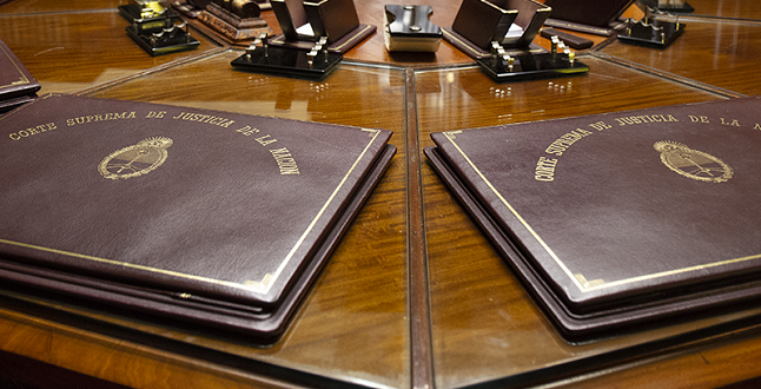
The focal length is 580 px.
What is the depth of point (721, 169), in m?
0.661
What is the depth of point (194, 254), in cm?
55.2
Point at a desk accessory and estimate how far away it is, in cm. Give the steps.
Position in the image: (289, 59)
Edges: (235, 59), (339, 61)
Size in the image = √((339 - 235)² + (61 - 59)²) = 104 px
True size ≈ 19.0 cm
Depth = focal length × true size / size in the image = 580 × 19.0 / 104 = 106.0 cm
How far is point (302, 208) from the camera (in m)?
0.608
